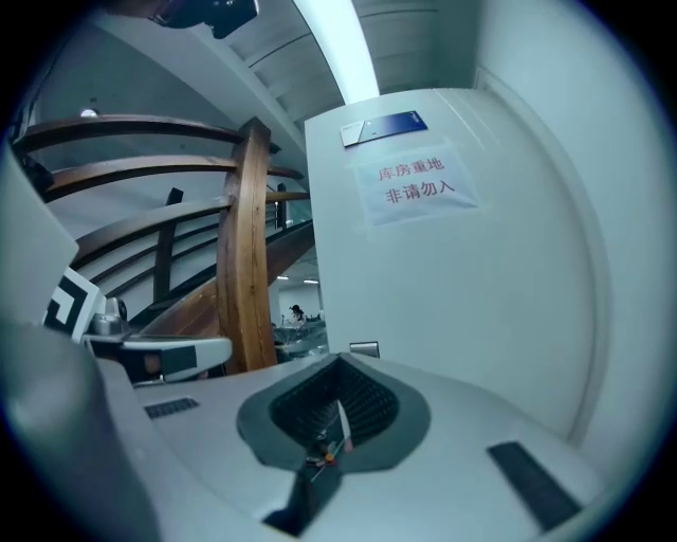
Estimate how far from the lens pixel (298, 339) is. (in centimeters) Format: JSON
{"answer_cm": 98.5}
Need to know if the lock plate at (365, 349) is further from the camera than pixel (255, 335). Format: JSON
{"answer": false}
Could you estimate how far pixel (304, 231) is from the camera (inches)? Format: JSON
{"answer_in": 51.3}
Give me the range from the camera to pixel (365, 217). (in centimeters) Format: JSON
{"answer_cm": 39.8}
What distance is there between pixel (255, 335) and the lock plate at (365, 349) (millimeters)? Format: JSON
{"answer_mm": 393}
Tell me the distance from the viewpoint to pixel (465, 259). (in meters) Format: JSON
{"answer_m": 0.310}
